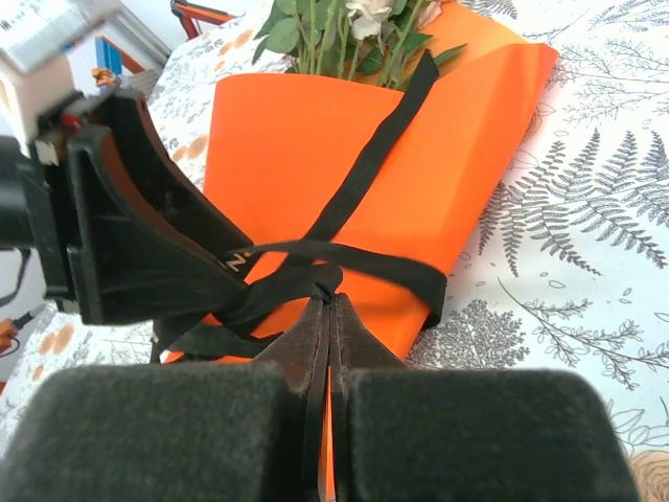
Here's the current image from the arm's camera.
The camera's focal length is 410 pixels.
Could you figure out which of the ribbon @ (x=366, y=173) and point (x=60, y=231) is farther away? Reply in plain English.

The ribbon @ (x=366, y=173) is the farther one.

